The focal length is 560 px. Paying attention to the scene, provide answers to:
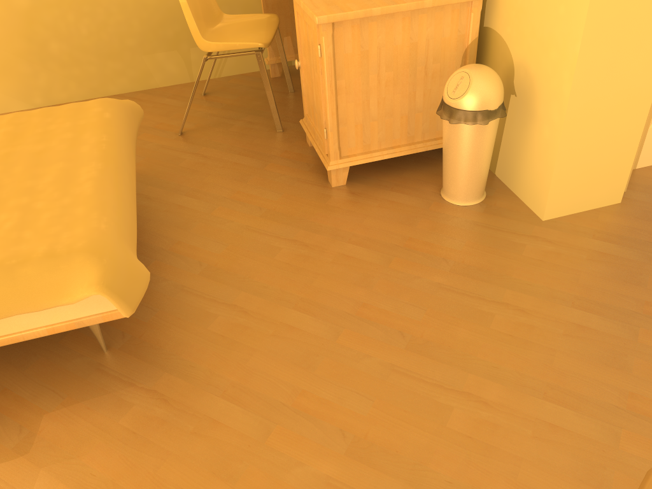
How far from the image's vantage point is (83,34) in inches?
124

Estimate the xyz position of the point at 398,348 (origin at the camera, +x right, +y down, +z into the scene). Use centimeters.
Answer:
(22, 31, 170)

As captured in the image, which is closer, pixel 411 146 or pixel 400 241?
pixel 400 241

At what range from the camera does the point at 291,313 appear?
1.84 m

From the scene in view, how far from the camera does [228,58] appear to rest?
346 centimetres

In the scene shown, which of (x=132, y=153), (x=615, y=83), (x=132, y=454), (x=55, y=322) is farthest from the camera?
(x=132, y=153)

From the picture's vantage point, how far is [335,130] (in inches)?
89.5

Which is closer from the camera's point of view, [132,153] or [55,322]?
[55,322]

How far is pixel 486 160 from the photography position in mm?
2149

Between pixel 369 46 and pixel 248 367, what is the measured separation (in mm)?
1259

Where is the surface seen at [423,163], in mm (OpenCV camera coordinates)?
(439, -365, 2539)

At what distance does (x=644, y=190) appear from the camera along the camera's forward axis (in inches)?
89.0

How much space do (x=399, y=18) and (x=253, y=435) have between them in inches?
60.7

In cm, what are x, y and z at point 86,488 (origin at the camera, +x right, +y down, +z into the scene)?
(-60, 61, 141)

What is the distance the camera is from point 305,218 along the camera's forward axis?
7.41ft

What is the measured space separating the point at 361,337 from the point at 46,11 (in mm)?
2588

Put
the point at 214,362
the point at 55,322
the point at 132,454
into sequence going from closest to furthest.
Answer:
the point at 132,454 → the point at 55,322 → the point at 214,362

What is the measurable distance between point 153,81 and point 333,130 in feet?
5.44

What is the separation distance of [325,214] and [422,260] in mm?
465

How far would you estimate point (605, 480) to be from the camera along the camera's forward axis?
52.6 inches

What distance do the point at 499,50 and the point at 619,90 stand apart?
0.49 meters

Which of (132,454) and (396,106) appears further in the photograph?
(396,106)

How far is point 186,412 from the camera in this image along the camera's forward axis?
156cm
